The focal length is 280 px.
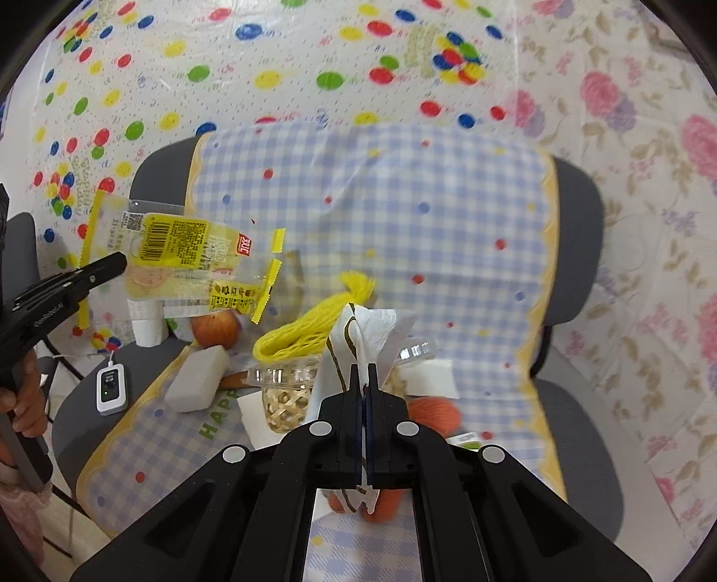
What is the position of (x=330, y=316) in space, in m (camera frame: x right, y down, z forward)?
(-0.037, 0.014, 0.333)

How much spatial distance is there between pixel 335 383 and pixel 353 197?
0.265 metres

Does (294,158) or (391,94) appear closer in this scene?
(294,158)

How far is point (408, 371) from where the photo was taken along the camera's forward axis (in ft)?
1.314

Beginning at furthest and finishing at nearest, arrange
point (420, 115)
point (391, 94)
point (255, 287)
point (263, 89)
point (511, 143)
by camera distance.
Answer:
1. point (420, 115)
2. point (391, 94)
3. point (263, 89)
4. point (511, 143)
5. point (255, 287)

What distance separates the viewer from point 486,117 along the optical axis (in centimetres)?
50.1

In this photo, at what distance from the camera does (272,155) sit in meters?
0.331

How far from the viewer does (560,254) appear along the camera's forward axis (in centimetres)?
32.8

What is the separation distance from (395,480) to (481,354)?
1.291 feet

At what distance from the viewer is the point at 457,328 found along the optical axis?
40.3 cm

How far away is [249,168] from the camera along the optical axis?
0.340 m

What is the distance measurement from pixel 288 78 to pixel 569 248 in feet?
1.905

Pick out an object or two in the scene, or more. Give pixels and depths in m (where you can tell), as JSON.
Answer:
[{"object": "clear plastic cup", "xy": [282, 394]}, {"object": "grey block", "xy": [197, 378], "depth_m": 0.317}]

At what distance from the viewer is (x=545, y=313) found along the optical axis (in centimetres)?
36.4

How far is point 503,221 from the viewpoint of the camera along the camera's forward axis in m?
0.335

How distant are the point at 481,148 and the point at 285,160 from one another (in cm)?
27.4

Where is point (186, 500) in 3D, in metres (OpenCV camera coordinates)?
(-0.042, 0.047, 0.043)
